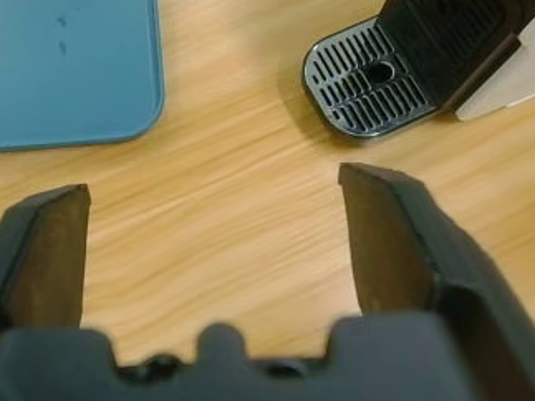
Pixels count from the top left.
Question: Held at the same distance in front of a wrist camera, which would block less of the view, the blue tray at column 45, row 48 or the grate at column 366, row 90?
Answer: the grate

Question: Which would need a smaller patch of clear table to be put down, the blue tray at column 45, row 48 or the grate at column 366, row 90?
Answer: the grate

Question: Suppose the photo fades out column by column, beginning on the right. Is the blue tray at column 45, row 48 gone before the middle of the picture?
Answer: no

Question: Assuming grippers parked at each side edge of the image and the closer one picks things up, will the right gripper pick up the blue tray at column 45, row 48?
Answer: no

